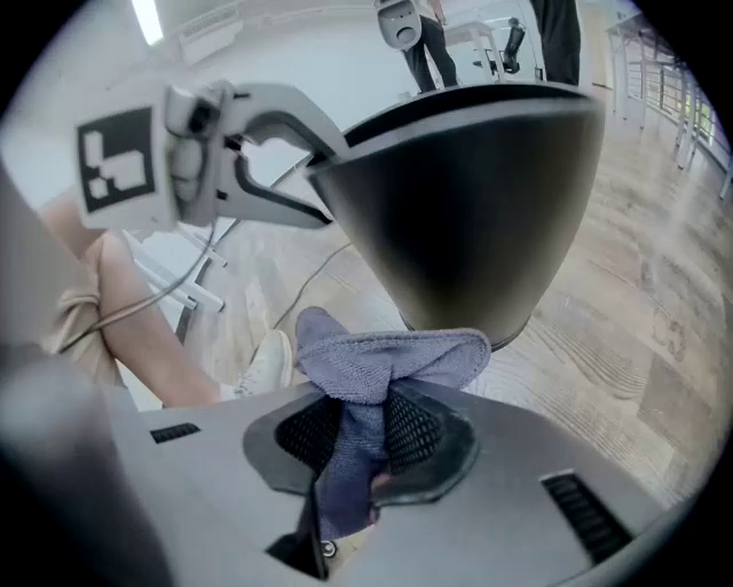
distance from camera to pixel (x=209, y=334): 70.1 centimetres
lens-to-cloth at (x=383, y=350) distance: 8.5 centimetres
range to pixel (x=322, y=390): 7.9 centimetres
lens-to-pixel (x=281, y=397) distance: 6.8 centimetres
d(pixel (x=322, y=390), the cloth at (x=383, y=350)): 3.7 centimetres
